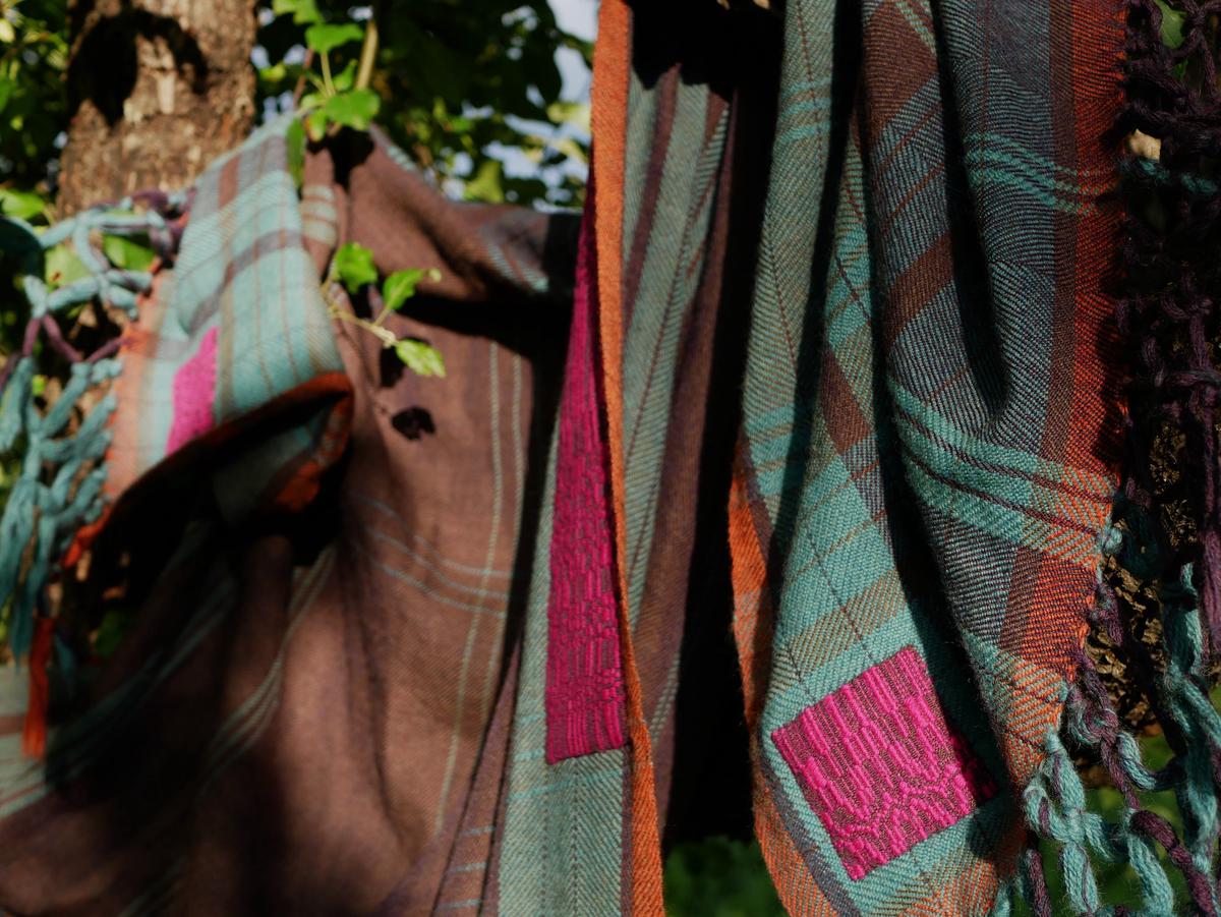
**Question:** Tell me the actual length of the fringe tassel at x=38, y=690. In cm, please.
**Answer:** 6.4

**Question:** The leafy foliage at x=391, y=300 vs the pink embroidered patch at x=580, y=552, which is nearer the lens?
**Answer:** pink embroidered patch

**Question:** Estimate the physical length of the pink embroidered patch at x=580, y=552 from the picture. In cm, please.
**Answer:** 22.9

